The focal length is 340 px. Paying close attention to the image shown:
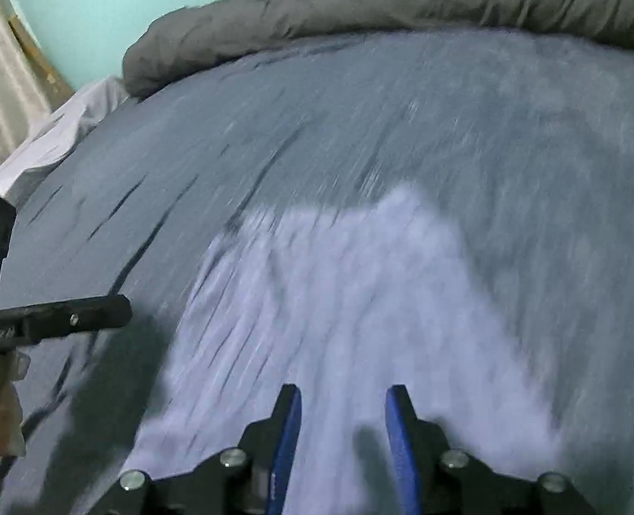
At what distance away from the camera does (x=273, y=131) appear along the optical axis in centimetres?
44.0

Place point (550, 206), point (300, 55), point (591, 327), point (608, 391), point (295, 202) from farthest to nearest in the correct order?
1. point (300, 55)
2. point (295, 202)
3. point (550, 206)
4. point (591, 327)
5. point (608, 391)

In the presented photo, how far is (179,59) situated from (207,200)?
82.0cm

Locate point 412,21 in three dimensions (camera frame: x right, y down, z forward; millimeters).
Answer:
(195, -538, 595)

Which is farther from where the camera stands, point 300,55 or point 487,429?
point 300,55

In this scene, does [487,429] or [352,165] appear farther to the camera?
[352,165]

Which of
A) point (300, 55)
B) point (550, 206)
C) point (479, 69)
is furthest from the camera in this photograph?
point (300, 55)

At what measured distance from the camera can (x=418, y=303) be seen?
211 mm

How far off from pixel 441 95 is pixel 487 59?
182mm

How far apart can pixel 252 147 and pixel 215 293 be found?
9.15 inches

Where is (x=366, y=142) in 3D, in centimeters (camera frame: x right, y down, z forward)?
(5.3, -12.9, 35.6)

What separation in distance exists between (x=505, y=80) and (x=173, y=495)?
56.0 centimetres

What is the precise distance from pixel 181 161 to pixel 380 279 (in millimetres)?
393

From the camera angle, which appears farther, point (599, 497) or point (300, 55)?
point (300, 55)

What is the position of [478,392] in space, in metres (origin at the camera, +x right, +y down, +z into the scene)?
(0.091, 0.074, 0.162)

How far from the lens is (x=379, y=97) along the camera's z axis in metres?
0.43

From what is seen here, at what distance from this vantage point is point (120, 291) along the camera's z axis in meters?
0.33

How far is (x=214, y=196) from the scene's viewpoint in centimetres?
37.3

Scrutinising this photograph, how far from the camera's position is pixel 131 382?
9.52 inches

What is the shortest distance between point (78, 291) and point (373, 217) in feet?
1.26

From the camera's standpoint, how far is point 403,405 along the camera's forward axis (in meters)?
0.10

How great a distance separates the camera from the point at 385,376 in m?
0.19

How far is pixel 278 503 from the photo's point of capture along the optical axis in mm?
68
